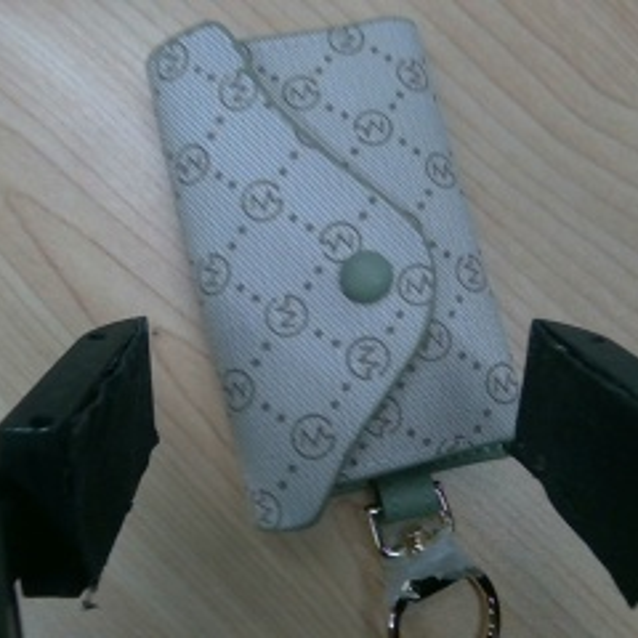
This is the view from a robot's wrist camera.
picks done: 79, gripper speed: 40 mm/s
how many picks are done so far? 79 picks
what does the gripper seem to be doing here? lining up to grab the patterned pouch
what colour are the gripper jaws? black
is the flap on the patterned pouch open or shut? shut
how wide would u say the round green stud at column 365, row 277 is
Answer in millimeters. 10 millimetres
